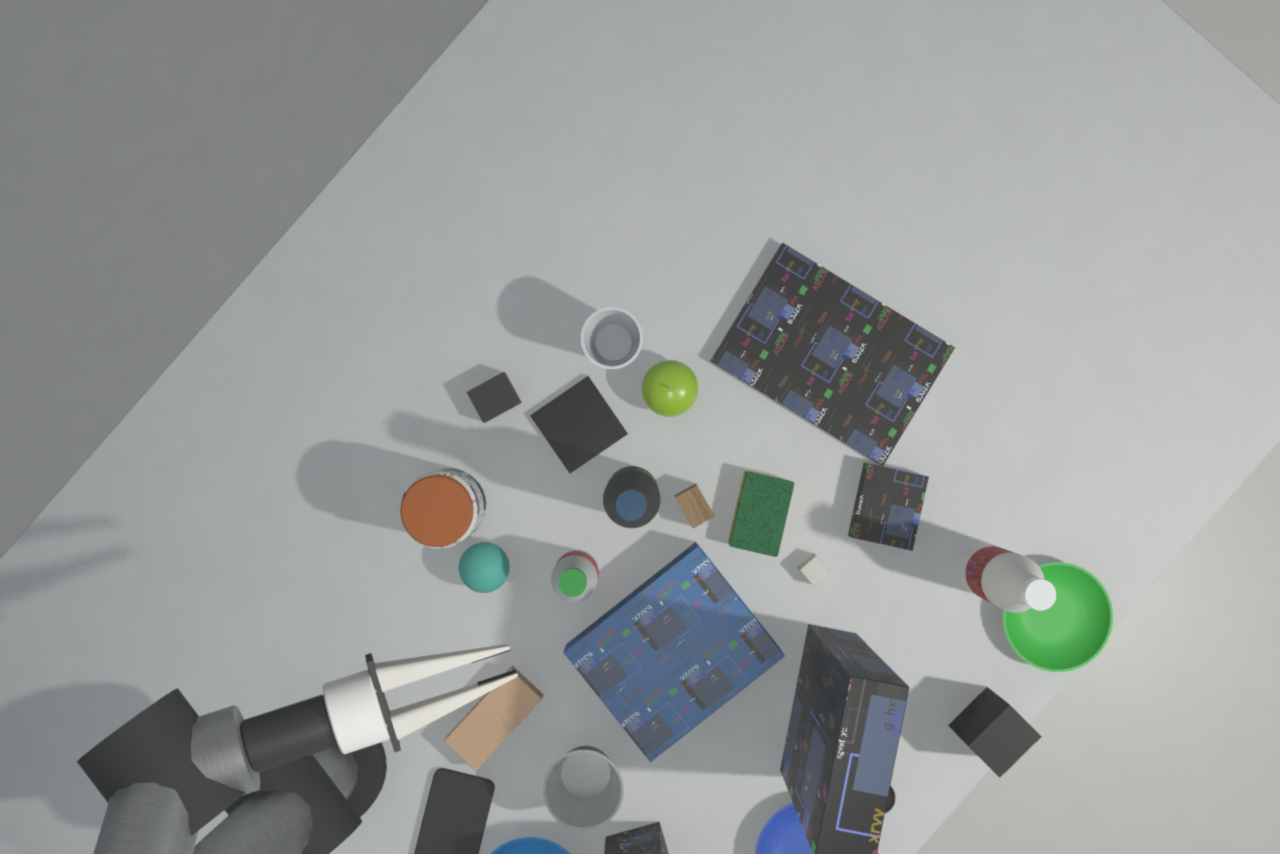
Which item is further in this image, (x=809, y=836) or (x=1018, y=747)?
(x=1018, y=747)

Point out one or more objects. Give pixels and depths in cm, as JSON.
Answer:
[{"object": "cup", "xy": [583, 789], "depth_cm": 162.1}]

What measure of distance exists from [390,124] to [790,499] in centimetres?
61.8

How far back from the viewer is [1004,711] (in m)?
1.525

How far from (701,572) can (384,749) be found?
1.364ft

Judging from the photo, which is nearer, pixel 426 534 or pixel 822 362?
pixel 426 534

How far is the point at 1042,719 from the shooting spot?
2246 millimetres

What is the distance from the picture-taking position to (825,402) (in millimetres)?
1605

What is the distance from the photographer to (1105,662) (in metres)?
2.245

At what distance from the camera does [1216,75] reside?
5.308 feet

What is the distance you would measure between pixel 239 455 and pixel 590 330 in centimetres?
42.7

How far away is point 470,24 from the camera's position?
1617 mm

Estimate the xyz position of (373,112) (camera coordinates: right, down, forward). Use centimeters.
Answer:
(-41.7, -49.2, 223.7)

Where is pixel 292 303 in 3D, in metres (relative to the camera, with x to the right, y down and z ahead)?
(-0.394, -0.140, 1.620)

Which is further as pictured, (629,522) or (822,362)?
(822,362)

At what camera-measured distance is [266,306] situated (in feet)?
5.314

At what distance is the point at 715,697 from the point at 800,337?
0.411 metres

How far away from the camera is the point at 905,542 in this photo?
1.593 meters
